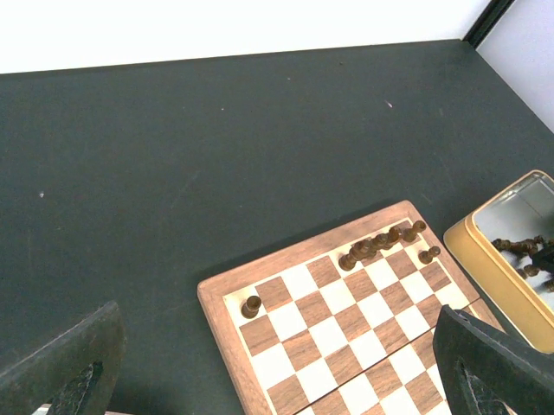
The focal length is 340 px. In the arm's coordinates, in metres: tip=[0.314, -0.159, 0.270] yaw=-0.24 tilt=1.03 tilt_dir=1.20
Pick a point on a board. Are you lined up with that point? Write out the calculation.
Board: at (338, 339)
Spot straight below the gripper: (221, 393)
Gap right in the picture: about 0.107 m
Gap up in the picture: about 0.049 m
Picture right, in the arm's axes = (cos(yaw), sin(yaw)) = (cos(-0.24), sin(-0.24)) = (0.971, -0.238)
Picture up, in the arm's axes = (-sin(yaw), cos(yaw)) = (0.238, 0.971)
Move = gap right * picture right + gap up * picture up = 0.107 * (0.971, -0.238) + 0.049 * (0.238, 0.971) = (0.116, 0.022) m
Target = tip + move = (0.314, -0.159) + (0.116, 0.022) = (0.430, -0.137) m
Length of the move = sqrt(0.116^2 + 0.022^2) = 0.118 m
Lined up (within 0.02 m)? 0.118 >= 0.02, so no
